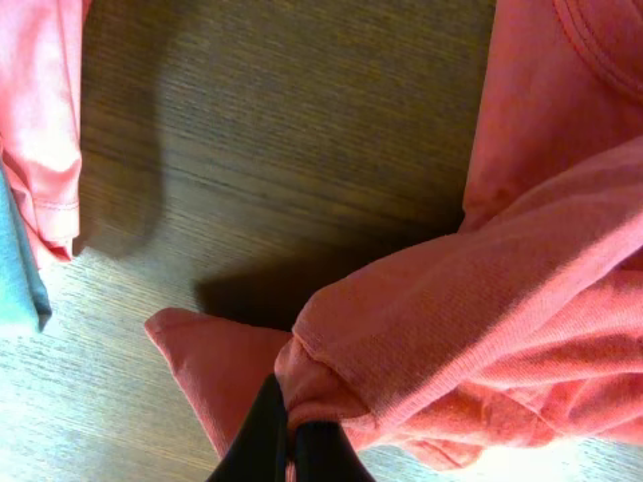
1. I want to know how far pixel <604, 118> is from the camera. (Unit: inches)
That's 6.6 inches.
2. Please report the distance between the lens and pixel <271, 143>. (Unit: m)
Somewhere near 0.182 metres.
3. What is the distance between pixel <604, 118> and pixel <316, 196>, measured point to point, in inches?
I'd say 4.5 inches.
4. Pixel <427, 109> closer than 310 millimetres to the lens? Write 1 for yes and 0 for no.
1
